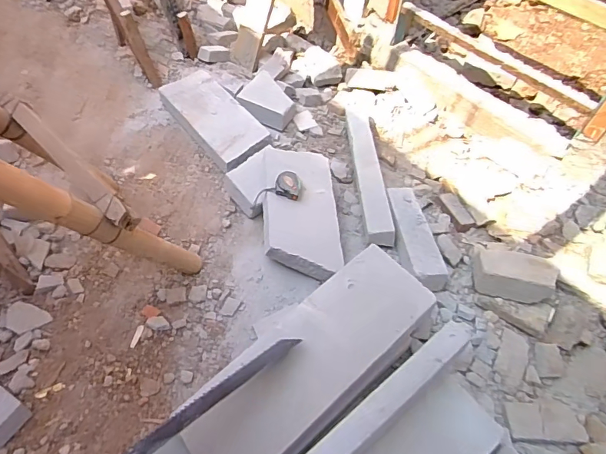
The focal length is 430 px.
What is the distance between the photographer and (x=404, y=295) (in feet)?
3.315

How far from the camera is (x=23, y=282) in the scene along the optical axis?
1176mm

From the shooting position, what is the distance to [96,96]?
1687 mm

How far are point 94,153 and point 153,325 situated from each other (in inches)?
28.33

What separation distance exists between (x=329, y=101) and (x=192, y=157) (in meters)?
0.629

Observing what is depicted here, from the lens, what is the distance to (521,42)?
75.89 inches

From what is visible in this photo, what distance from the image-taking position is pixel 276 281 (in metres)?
1.230

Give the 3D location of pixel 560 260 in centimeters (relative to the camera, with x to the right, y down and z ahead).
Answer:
(81.5, 10.2, 143.9)

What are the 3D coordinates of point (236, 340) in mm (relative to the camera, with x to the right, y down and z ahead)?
(-177, 293, 1147)

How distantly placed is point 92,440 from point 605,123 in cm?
167.1

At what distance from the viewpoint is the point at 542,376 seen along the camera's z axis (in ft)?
3.819

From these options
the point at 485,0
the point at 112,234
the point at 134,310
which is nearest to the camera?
the point at 112,234

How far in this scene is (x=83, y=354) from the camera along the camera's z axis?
3.602ft

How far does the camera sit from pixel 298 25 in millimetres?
2187

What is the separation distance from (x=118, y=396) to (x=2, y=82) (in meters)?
1.496

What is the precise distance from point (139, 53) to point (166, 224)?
777 mm

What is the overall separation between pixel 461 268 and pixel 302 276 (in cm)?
46.6

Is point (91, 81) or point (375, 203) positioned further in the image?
point (91, 81)

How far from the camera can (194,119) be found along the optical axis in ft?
5.035

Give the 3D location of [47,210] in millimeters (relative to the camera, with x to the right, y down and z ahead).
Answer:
(-437, -30, 713)

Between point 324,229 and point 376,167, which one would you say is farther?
point 376,167

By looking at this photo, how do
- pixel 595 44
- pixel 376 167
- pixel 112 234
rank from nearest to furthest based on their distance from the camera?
pixel 112 234
pixel 376 167
pixel 595 44

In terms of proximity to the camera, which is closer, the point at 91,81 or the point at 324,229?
the point at 324,229
